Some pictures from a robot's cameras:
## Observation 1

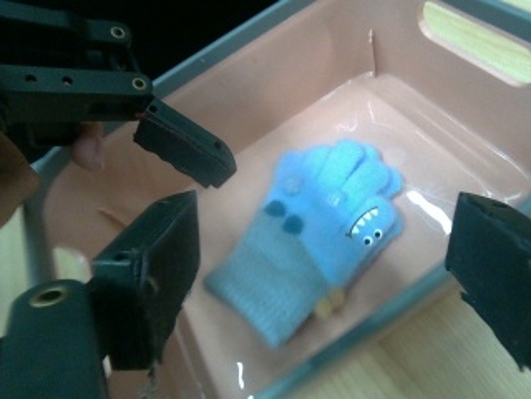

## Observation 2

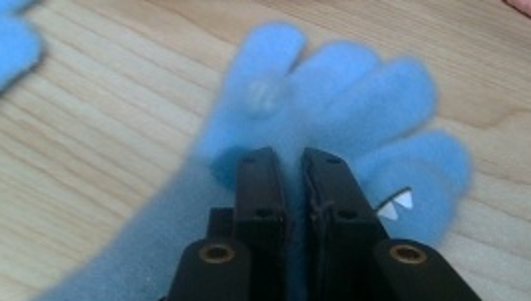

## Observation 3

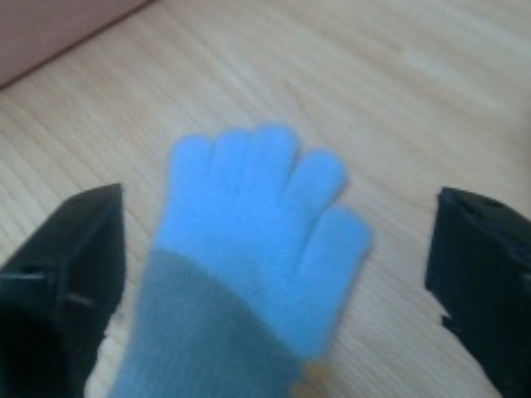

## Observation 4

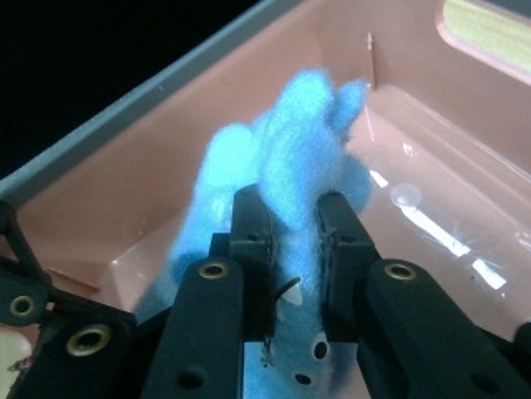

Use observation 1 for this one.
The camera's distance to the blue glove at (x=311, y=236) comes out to 208 mm.
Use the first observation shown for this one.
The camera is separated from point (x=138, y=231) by 77 mm.
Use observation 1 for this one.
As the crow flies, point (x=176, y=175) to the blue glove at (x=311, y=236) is 125 mm.
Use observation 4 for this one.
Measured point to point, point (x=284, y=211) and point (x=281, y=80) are 147 mm apart.
